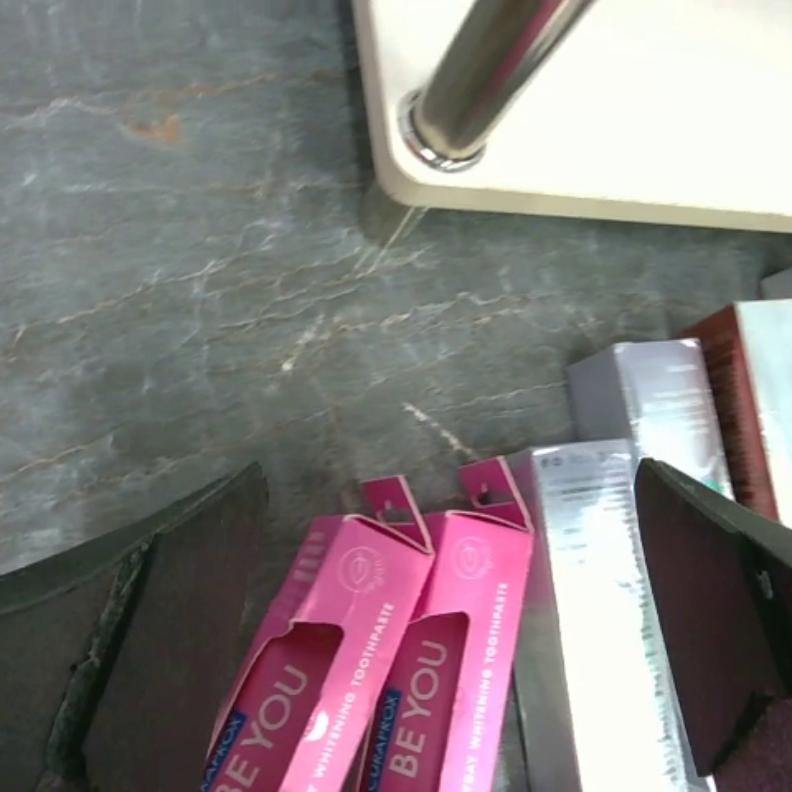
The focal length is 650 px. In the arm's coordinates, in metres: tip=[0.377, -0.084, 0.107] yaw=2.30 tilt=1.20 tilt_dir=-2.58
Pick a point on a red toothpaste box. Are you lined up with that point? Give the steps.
Red toothpaste box: at (291, 726)
Going straight down, the gripper lands at: (348, 517)
Error right in the image ≈ -0.021 m
Error up in the image ≈ -0.063 m
Image right, in the arm's axes = (cos(yaw), sin(yaw)) = (cos(2.30), sin(2.30)) = (-0.666, 0.746)
Image up, in the arm's axes = (-sin(yaw), cos(yaw)) = (-0.746, -0.666)
Move = error right × image right + error up × image up = -0.021 × (-0.666, 0.746) + (-0.063) × (-0.746, -0.666) = (0.061, 0.026) m
Target = tip + move = (0.377, -0.084) + (0.061, 0.026) = (0.438, -0.058) m
Distance to move = √(0.061² + 0.026²) = 0.066 m
Lined up (within 0.02 m)? 0.066 ≥ 0.02, so no
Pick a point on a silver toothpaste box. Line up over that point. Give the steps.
Silver toothpaste box: at (591, 672)
Going straight down, the gripper lands at: (348, 517)
Error right in the image ≈ 0.078 m
Error up in the image ≈ -0.052 m
Image right, in the arm's axes = (cos(yaw), sin(yaw)) = (cos(2.30), sin(2.30)) = (-0.666, 0.746)
Image up, in the arm's axes = (-sin(yaw), cos(yaw)) = (-0.746, -0.666)
Move = error right × image right + error up × image up = 0.078 × (-0.666, 0.746) + (-0.052) × (-0.746, -0.666) = (-0.013, 0.093) m
Target = tip + move = (0.377, -0.084) + (-0.013, 0.093) = (0.364, 0.009) m
Distance to move = √((-0.013)² + 0.093²) = 0.094 m
Lined up already (within 0.02 m)? 0.094 ≥ 0.02, so no
